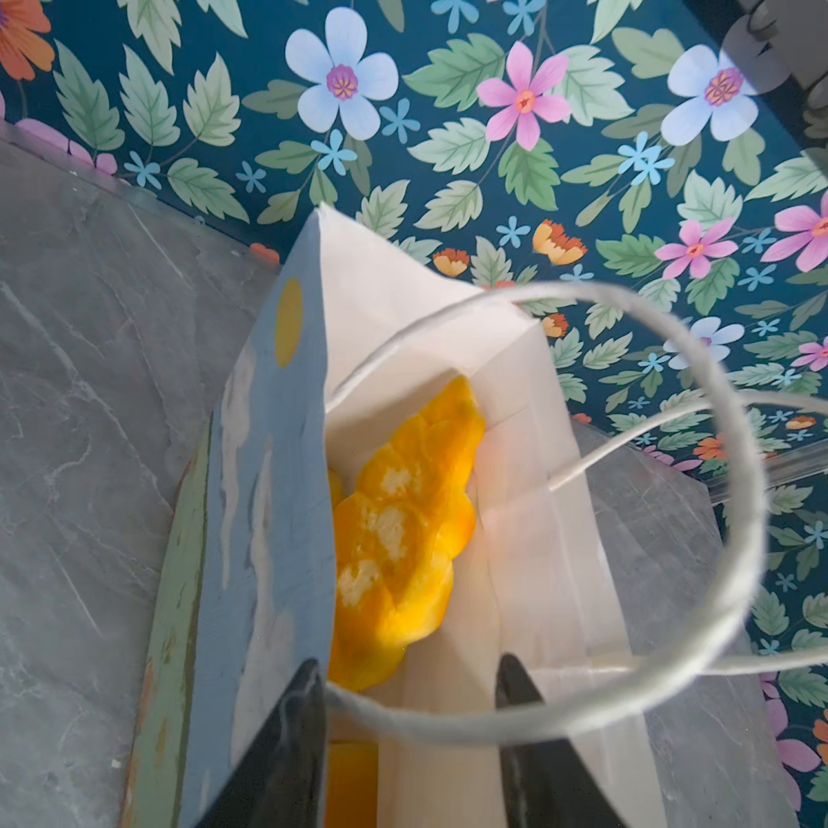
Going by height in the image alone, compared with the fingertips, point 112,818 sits lower.
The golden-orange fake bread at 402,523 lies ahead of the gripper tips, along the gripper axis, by 0.10 m.
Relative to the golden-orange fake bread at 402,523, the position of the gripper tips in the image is lower.
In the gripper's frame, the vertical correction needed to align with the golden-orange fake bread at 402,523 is 0.04 m down.
